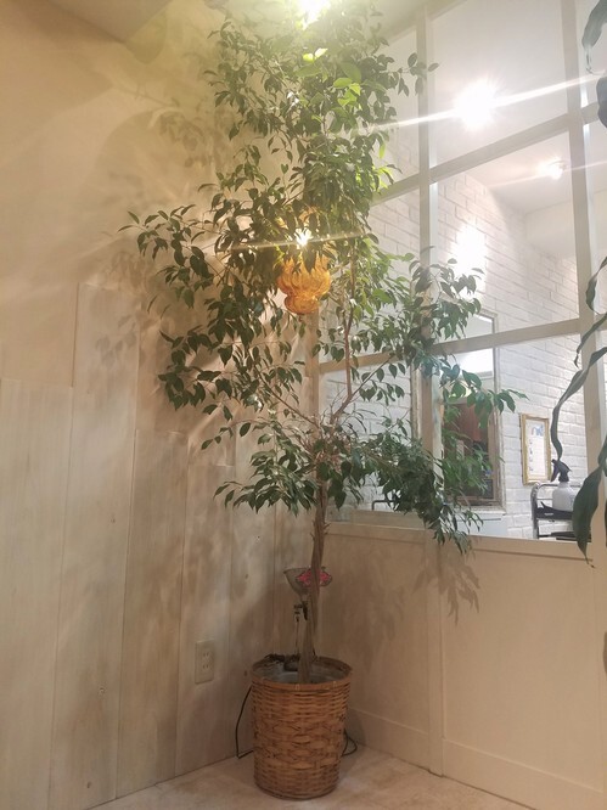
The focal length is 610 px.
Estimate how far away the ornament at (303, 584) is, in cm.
189.0
